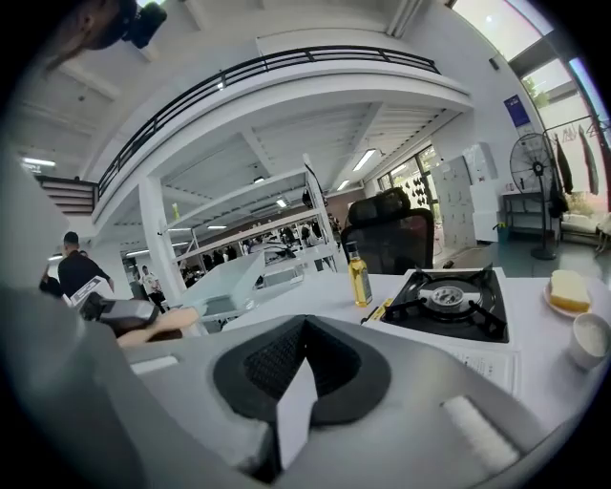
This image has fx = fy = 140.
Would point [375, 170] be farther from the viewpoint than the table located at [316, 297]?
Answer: yes
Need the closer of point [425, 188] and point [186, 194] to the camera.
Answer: point [186, 194]
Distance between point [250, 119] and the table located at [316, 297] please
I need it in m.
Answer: 1.76 meters
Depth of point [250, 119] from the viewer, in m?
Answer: 1.18 meters
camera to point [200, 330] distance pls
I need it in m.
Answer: 1.51 meters
